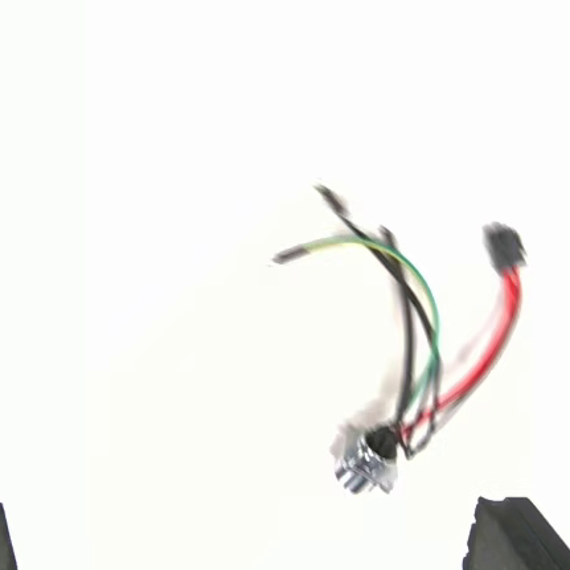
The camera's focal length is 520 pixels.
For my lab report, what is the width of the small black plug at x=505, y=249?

19 mm

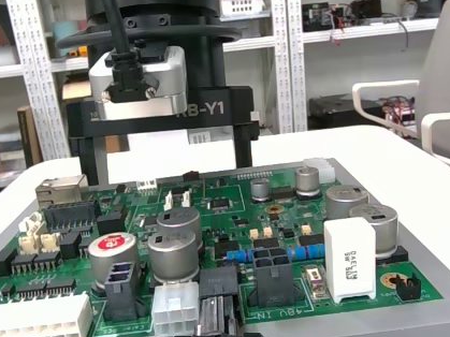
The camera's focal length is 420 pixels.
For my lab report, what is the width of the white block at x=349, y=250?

17 mm

